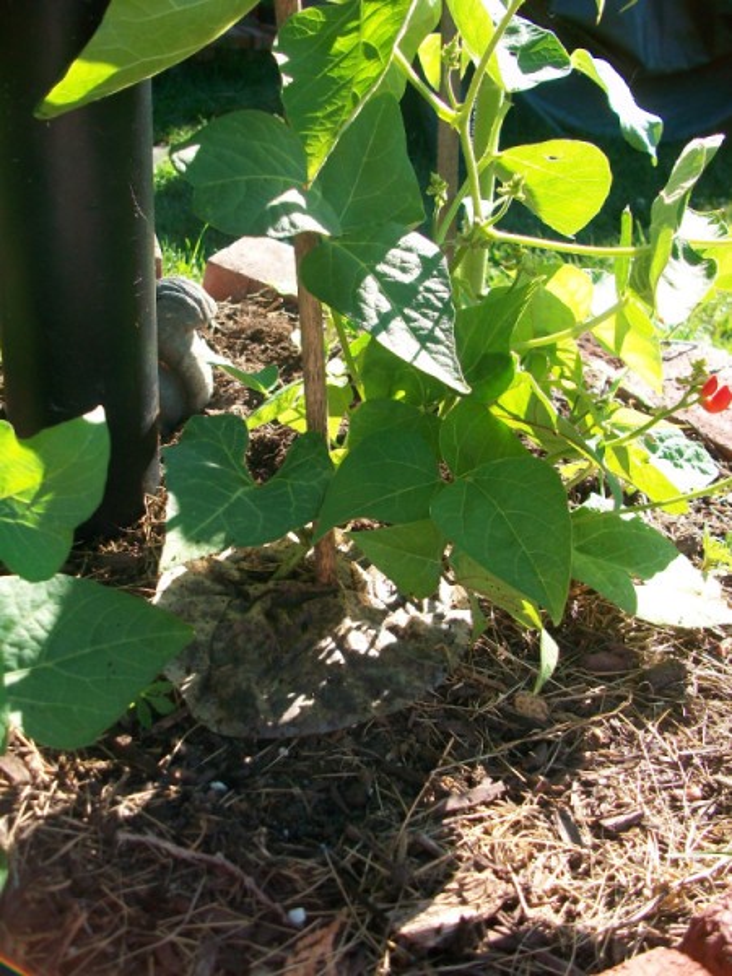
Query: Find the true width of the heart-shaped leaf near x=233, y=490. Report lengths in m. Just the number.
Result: 0.09
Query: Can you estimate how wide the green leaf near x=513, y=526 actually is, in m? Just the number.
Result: 0.10
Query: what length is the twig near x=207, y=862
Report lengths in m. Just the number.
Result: 0.13
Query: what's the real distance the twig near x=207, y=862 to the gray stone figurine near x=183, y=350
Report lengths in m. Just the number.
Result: 0.54
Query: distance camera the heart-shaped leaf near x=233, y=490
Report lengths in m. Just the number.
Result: 1.22
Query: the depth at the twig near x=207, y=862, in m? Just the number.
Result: 1.14
